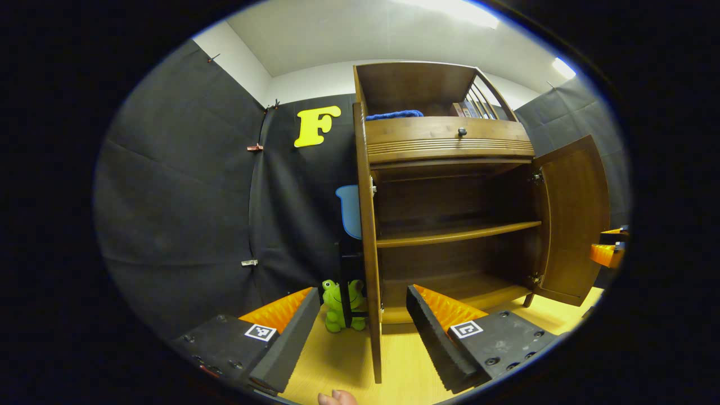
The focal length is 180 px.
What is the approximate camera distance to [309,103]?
1.01 m

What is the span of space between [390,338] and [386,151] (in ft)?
2.05

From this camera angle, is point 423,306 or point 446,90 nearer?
point 423,306

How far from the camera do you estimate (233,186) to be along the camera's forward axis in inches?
28.68

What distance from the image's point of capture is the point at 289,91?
150.5cm

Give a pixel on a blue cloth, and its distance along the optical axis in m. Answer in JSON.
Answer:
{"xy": [394, 115], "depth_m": 0.503}

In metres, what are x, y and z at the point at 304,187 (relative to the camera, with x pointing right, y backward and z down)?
(-0.291, -0.921, -0.107)

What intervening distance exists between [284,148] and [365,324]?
1.07 meters

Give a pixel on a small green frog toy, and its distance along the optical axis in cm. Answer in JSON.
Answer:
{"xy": [337, 308], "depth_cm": 50.0}

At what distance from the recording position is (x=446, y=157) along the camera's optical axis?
42.1 centimetres

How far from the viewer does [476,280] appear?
1.988 ft

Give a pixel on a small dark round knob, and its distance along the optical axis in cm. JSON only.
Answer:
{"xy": [462, 132], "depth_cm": 39.6}

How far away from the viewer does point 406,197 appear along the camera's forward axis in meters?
0.78

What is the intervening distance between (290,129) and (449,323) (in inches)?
46.48

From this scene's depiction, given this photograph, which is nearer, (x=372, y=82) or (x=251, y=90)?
(x=372, y=82)

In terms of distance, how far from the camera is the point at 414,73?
0.58 meters

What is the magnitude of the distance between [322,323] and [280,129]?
119.4 cm

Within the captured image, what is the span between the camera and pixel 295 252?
2.927 ft

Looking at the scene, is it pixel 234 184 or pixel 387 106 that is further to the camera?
pixel 387 106

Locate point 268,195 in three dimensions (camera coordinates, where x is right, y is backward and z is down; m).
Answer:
(-0.506, -0.906, -0.059)
